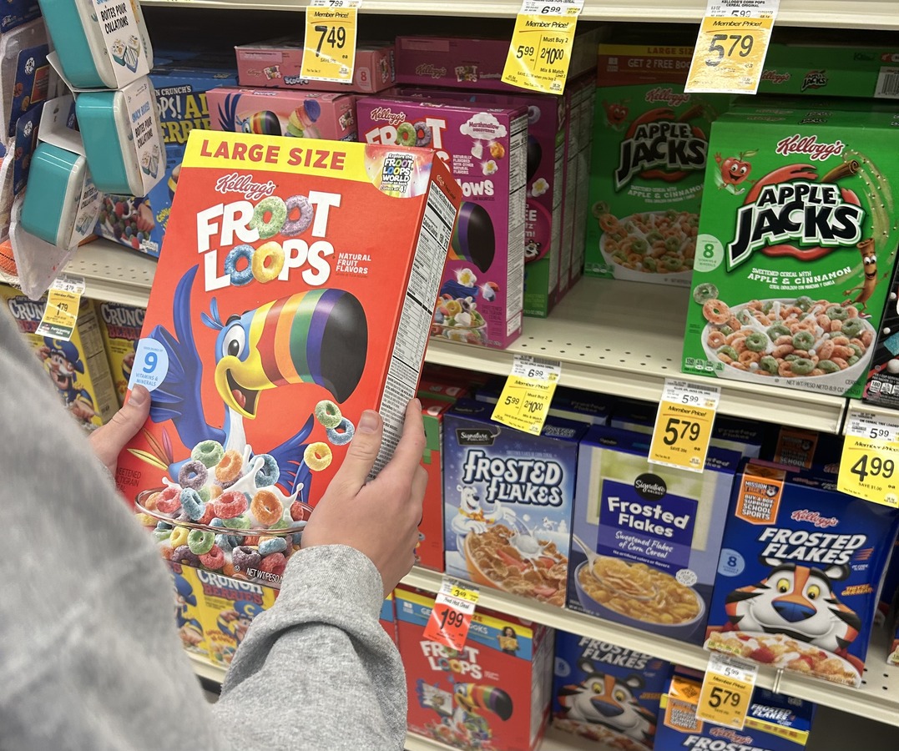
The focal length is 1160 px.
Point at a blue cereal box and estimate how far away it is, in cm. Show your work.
Location: (645, 535)
Endpoints: (637, 434), (656, 632)
Apparent span = sqrt((656 - 637)^2 + (632 - 434)^2) = 199 px
Physical span ≈ 24.6 cm
Depth = focal length * physical span / apparent span = 1160 * 24.6 / 199 = 143.4 cm
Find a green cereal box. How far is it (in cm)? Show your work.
Location: (647, 164)
Endpoints: (640, 279), (653, 47)
Apparent span = sqrt((653 - 640)^2 + (279 - 47)^2) = 232 px
Physical span ≈ 29.8 cm
Depth = focal length * physical span / apparent span = 1160 * 29.8 / 232 = 149.0 cm
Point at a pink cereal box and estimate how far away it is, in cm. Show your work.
Location: (480, 210)
Endpoints: (442, 103), (505, 345)
Apparent span = sqrt((505 - 442)^2 + (345 - 103)^2) = 250 px
Physical span ≈ 28.9 cm
Depth = focal length * physical span / apparent span = 1160 * 28.9 / 250 = 134.1 cm
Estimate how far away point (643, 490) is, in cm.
140.6
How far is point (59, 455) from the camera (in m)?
0.713
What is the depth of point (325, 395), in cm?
113.5
